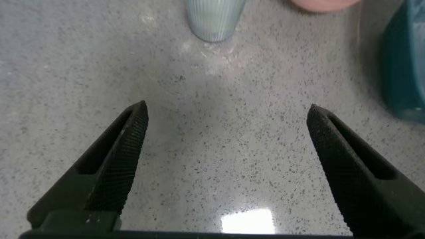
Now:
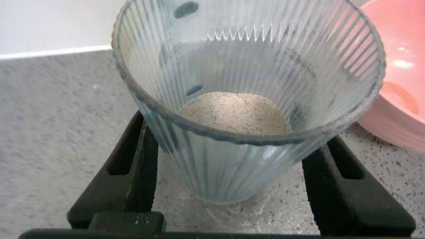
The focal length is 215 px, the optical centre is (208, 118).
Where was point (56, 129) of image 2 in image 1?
[92, 11]
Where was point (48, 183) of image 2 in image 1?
[100, 44]
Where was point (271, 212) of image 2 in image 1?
[237, 52]
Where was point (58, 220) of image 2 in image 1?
[114, 63]
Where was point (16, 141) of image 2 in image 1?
[67, 20]
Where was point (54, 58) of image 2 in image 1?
out of view
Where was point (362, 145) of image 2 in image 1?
[293, 14]
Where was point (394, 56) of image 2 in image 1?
out of view
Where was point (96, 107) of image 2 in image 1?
out of view
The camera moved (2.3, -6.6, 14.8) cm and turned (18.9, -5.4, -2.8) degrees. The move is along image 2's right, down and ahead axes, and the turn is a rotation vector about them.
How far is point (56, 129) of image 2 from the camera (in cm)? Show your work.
In image 1: (92, 11)
Lens distortion: small
Corrected for the turn = (92, 11) rotated by (-18.9, 5.4, 2.8) degrees = (130, 88)
Shift in x = 130 − 56 = 74 px
Pixels from centre = 130 − 208 = -78 px
Depth = (focal length × move right − pixels from centre × move ahead) ÷ shift = (215 × 2.3 − (-78) × 14.8) ÷ 74 = (494.5 − (-1154.4)) ÷ 74 = 1648.9 ÷ 74 = 22.3 cm
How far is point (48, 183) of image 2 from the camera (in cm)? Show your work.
In image 1: (100, 44)
Lens distortion: small
Corrected for the turn = (100, 44) rotated by (-18.9, 5.4, 2.8) degrees = (131, 115)
Shift in x = 131 − 48 = 83 px
Pixels from centre = 131 − 208 = -77 px
Depth = (focal length × move right − pixels from centre × move ahead) ÷ shift = (215 × 2.3 − (-77) × 14.8) ÷ 83 = (494.5 − (-1139.6)) ÷ 83 = 1634.1 ÷ 83 = 19.7 cm
